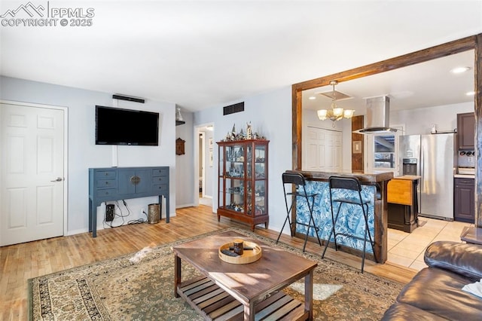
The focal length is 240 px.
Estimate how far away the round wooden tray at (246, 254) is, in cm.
189.6
